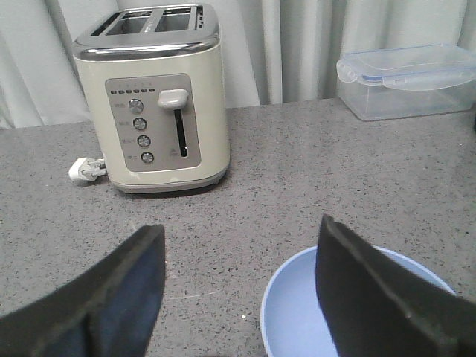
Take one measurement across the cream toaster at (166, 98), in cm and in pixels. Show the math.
Physical size ≈ 14.1 cm
Endpoints: (88, 105), (223, 93)
Size in the image = √((223 - 88)² + (105 - 93)²) = 136 px
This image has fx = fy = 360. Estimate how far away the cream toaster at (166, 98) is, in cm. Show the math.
Depth = focal length × physical size / size in the image = 360 × 14.1 / 136 = 37.3 cm
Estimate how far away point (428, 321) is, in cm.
6.5
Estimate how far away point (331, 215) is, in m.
0.400
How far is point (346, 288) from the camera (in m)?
0.094
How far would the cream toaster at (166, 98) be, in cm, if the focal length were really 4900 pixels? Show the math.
Depth = focal length × physical size / size in the image = 4900 × 14.1 / 136 = 508.0 cm
